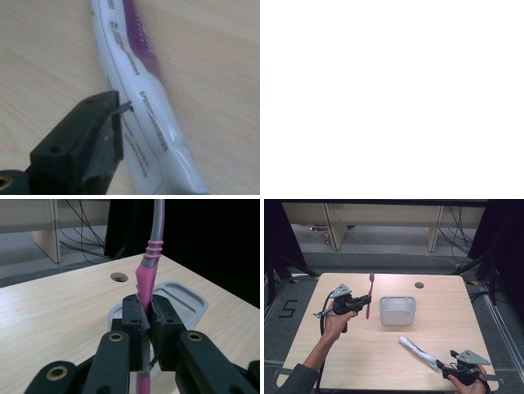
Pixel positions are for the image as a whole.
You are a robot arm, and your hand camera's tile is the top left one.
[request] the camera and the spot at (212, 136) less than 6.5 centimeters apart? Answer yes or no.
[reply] no
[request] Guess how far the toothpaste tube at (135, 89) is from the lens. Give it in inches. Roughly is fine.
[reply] 6
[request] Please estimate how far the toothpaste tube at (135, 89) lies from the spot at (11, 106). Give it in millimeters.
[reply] 91
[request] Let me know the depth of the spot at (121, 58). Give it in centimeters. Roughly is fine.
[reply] 16
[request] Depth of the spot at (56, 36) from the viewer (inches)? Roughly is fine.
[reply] 9
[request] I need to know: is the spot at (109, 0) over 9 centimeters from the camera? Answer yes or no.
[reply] yes
